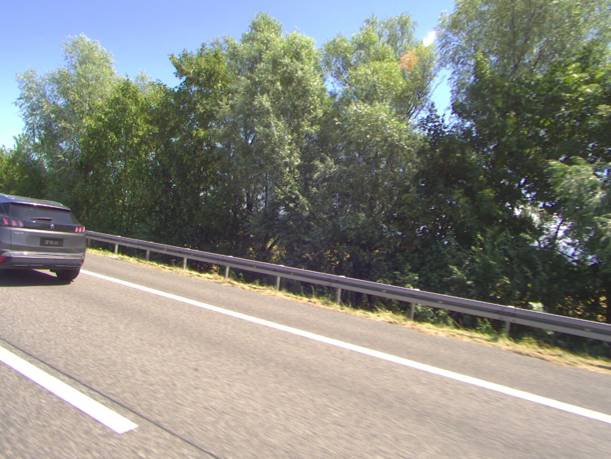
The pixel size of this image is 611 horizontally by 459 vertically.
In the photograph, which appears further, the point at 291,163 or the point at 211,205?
the point at 211,205

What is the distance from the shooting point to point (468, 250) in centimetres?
1280

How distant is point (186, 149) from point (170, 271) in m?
7.24

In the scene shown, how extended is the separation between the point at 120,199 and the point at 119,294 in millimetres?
14599

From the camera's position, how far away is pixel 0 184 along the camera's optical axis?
28.5 metres

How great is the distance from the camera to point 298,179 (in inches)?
581

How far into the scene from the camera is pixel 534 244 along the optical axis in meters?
10.5

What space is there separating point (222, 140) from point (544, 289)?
1222 centimetres

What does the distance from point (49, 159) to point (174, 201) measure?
28.9 feet

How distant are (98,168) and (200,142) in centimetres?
941

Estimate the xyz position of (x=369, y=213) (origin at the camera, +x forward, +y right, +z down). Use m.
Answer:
(13.66, 2.28, -0.54)

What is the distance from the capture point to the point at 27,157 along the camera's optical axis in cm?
2532

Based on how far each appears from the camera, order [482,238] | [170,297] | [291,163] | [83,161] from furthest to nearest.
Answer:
[83,161] > [291,163] > [482,238] > [170,297]

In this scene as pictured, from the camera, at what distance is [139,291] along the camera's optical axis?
8235mm

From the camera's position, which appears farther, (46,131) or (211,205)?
(46,131)

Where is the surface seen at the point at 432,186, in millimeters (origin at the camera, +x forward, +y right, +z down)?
(13124, 4352, -1435)

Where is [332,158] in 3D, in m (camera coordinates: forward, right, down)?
(14.88, 1.03, -2.67)

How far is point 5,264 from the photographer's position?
6042 mm

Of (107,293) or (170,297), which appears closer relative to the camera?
(107,293)

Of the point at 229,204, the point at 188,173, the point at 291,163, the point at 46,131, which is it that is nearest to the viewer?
the point at 291,163

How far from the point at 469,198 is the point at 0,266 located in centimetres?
1260

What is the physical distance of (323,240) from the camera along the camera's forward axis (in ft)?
44.7

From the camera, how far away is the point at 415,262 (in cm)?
1245
